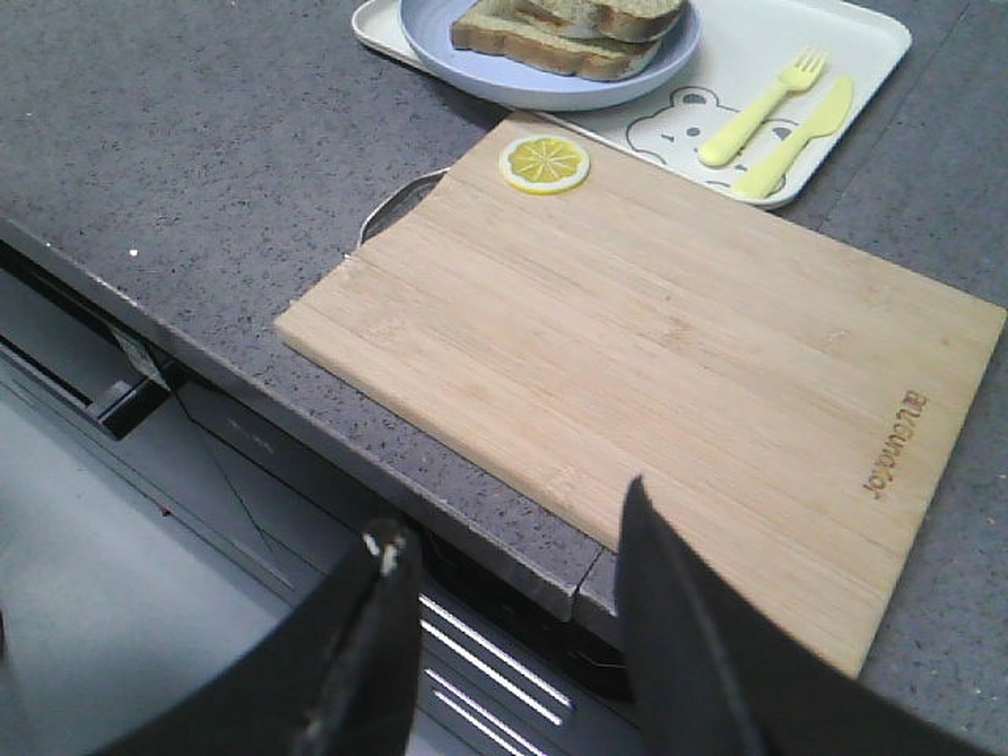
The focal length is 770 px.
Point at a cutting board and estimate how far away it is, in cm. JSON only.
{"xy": [632, 323], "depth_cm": 42.5}
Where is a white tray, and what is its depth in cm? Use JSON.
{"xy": [753, 35], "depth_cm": 62.0}
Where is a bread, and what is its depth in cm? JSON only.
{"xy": [492, 30], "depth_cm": 56.8}
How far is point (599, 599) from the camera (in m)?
0.350
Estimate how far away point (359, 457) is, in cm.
39.9
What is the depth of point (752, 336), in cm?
41.8
